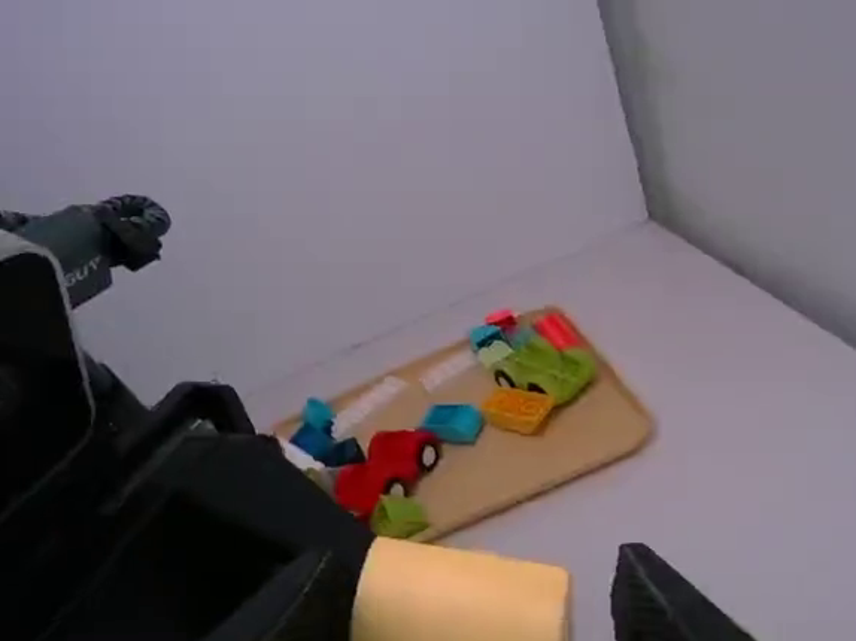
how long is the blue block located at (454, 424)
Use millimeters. 59 millimeters
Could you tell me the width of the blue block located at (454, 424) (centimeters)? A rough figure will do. 4 centimeters
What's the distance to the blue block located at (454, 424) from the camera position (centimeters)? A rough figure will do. 53 centimeters
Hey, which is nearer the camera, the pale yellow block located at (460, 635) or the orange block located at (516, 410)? the pale yellow block
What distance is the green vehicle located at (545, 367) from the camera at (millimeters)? 544 millimeters
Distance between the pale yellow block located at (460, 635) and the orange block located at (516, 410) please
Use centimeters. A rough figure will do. 43 centimeters
